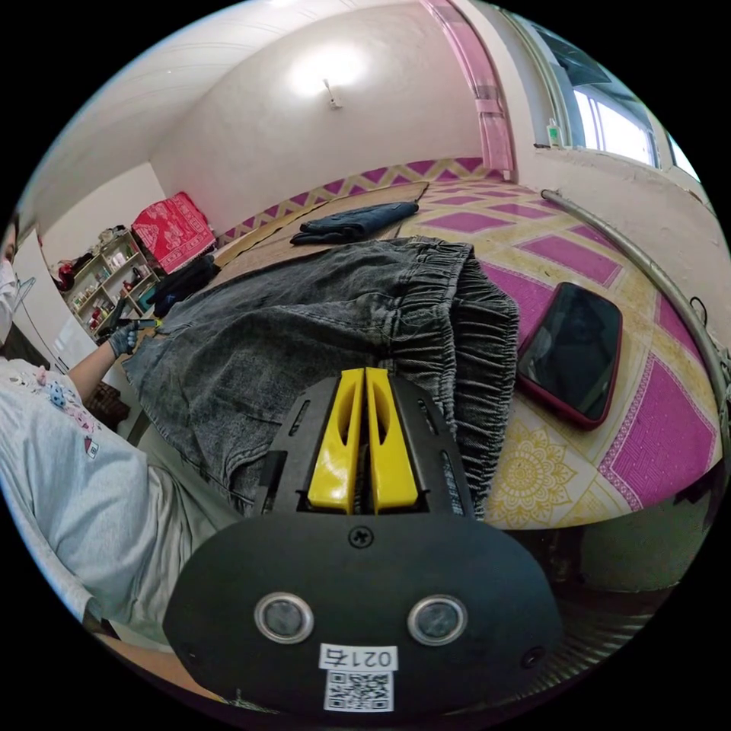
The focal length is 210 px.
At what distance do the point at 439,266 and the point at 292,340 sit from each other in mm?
233

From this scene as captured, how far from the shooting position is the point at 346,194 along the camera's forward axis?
183.9 cm

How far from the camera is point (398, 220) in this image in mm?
595

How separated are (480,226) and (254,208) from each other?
119.70 inches

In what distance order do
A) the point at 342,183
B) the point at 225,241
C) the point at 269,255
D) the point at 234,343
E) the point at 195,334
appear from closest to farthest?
the point at 234,343 → the point at 195,334 → the point at 269,255 → the point at 342,183 → the point at 225,241

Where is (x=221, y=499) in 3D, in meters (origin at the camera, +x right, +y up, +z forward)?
(-0.173, -0.151, 0.194)

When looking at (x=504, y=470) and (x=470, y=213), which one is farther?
(x=470, y=213)

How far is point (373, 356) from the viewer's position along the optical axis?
22.1cm

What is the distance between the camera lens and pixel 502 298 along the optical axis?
0.220 m

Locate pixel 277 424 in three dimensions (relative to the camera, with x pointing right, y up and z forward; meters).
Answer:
(-0.104, -0.061, 0.231)

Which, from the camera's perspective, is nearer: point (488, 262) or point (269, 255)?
point (488, 262)

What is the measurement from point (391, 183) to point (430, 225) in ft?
5.998

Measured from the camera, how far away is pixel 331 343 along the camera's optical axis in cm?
24.7

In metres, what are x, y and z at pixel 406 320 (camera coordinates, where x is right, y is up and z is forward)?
(0.039, 0.052, 0.218)

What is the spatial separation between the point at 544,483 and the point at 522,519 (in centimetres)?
3.6

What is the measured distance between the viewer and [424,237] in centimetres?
40.2

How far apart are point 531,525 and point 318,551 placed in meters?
0.179

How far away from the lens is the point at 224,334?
0.325 metres

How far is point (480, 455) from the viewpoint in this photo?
15.2 centimetres

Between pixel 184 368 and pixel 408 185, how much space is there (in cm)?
203.2

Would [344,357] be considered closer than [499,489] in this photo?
No

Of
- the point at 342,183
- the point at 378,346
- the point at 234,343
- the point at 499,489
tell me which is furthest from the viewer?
the point at 342,183

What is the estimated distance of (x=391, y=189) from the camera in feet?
4.635
